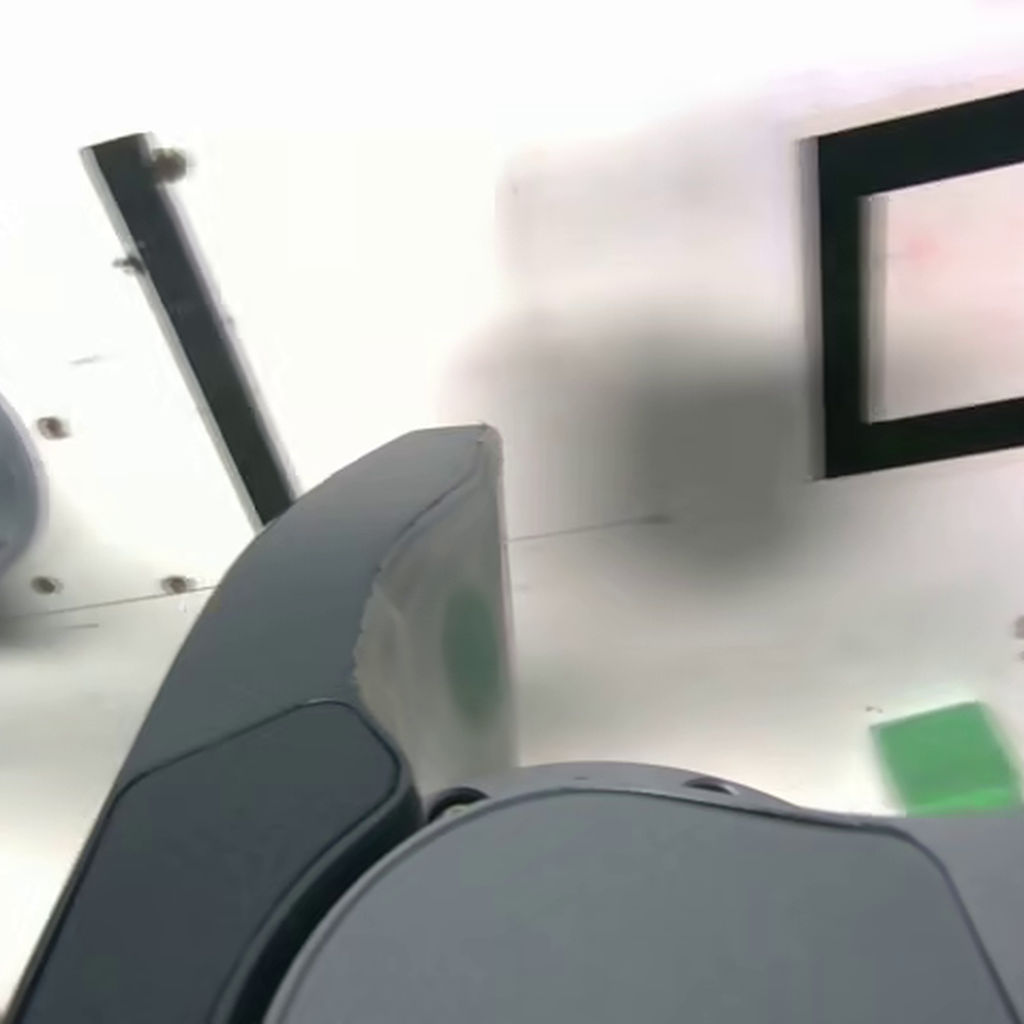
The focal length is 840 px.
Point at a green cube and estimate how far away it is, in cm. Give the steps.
Position in the image: (943, 755)
Edge pixels: (884, 780), (1011, 749)
Size in the image = √((1011 − 884)² + (780 − 749)²) = 131 px
Actual size ≈ 4.6 cm
Depth = focal length × actual size ÷ size in the image = 840 × 4.6 ÷ 131 = 29.5 cm
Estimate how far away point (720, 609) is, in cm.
30.2
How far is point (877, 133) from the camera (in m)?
0.216
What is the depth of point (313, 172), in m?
0.228
